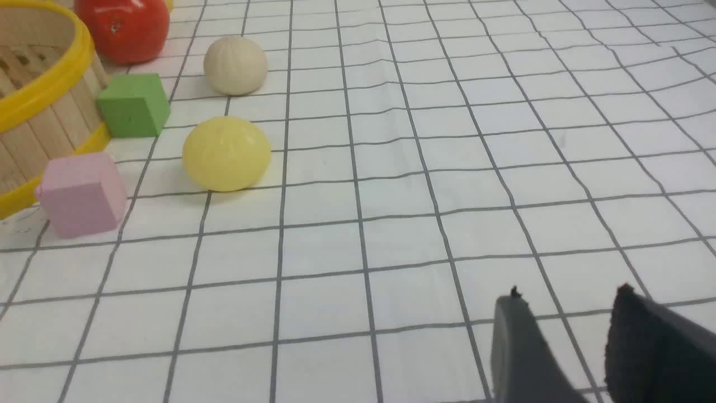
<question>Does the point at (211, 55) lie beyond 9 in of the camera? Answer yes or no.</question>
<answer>Yes</answer>
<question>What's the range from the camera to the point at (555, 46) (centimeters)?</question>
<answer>46.8 cm</answer>
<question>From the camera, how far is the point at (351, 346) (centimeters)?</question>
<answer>25.2 cm</answer>
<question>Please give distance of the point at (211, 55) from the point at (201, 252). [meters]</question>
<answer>0.193 m</answer>
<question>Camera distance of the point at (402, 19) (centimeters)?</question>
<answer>52.1 cm</answer>
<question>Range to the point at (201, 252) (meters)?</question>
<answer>0.301 m</answer>
